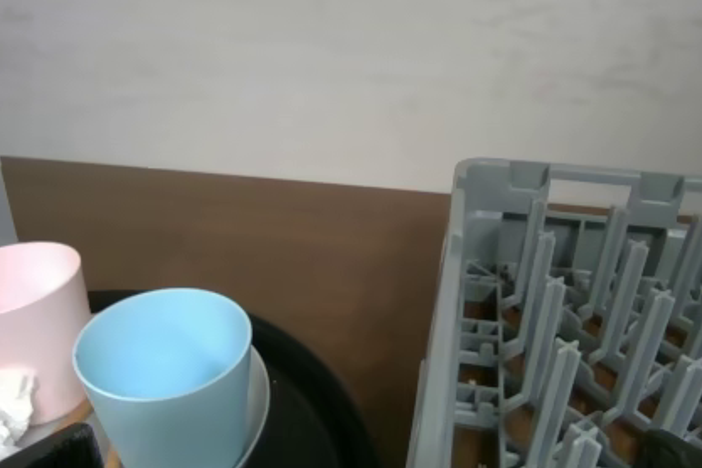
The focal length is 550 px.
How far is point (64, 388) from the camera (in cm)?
29.8
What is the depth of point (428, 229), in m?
0.547
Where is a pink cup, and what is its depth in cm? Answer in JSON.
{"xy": [2, 332], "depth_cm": 26.4}
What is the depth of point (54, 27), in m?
0.616
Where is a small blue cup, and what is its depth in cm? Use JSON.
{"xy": [164, 347], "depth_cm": 27.8}
